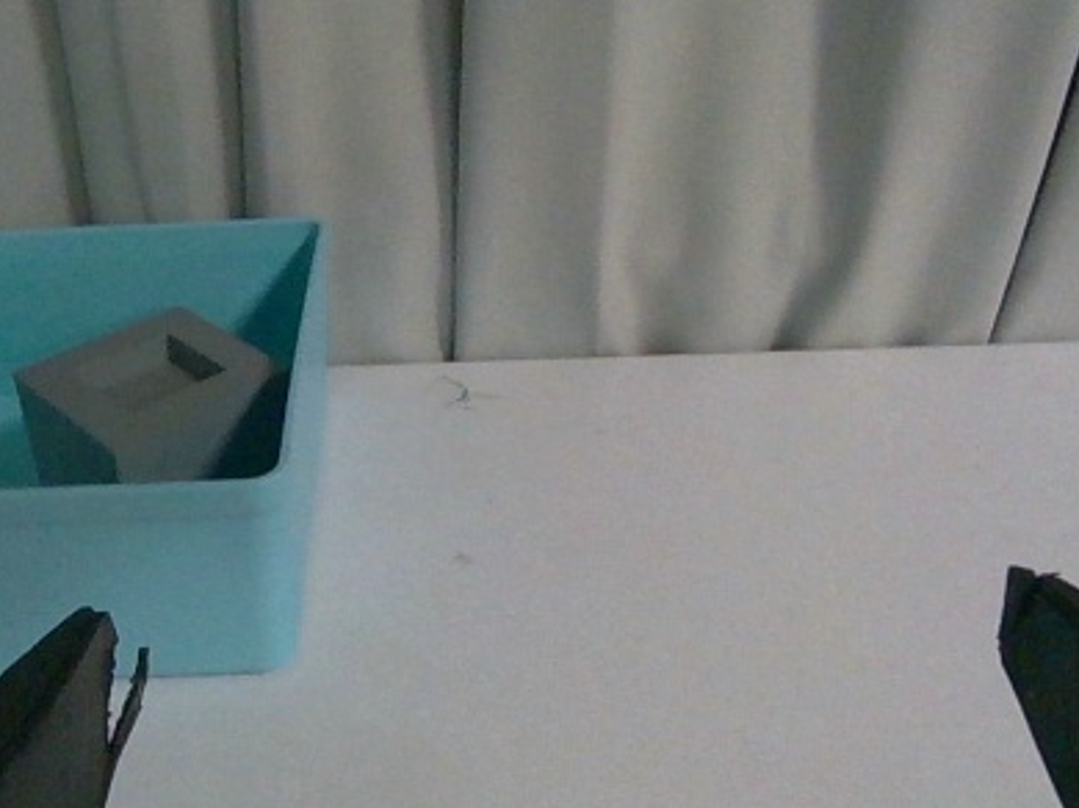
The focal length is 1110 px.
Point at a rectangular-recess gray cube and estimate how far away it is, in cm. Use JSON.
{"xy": [139, 405], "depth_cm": 47.7}
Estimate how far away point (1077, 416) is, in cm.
58.5
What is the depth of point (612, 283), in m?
0.621
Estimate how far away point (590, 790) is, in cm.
39.5
